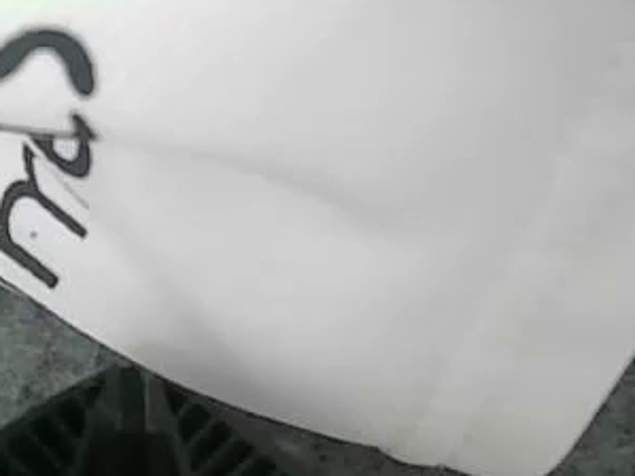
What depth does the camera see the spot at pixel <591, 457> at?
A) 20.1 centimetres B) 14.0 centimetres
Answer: B
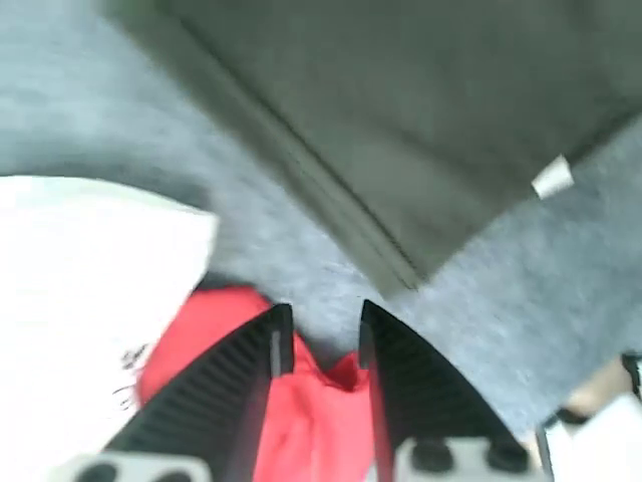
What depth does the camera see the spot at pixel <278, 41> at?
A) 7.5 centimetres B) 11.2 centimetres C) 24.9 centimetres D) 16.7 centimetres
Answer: D
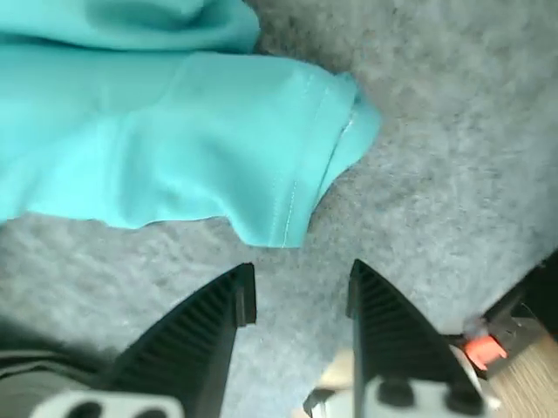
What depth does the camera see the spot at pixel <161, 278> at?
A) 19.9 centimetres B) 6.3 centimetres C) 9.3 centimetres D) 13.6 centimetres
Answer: A
